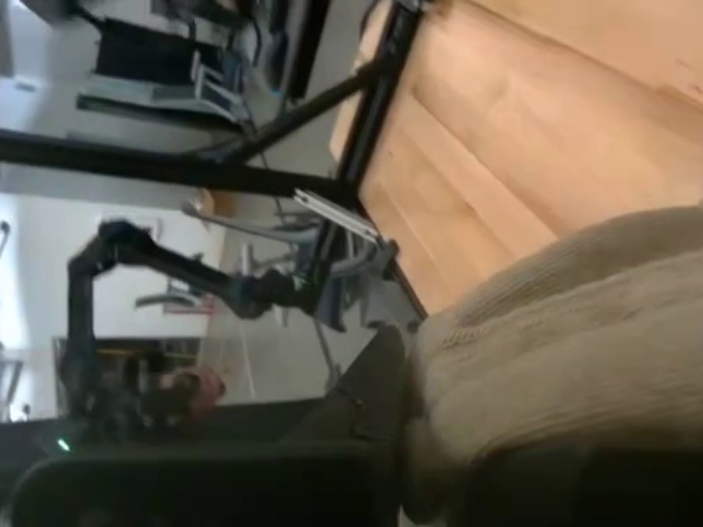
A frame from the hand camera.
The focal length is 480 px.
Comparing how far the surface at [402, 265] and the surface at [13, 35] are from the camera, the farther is the surface at [13, 35].
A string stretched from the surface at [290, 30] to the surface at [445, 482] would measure 110.1 centimetres.
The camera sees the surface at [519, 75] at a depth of 48.4 centimetres.
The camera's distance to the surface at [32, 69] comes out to 451.5 centimetres.
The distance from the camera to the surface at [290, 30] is 102.1 centimetres.
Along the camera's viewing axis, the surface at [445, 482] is 6.8 centimetres out.
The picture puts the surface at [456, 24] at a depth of 59.1 centimetres.
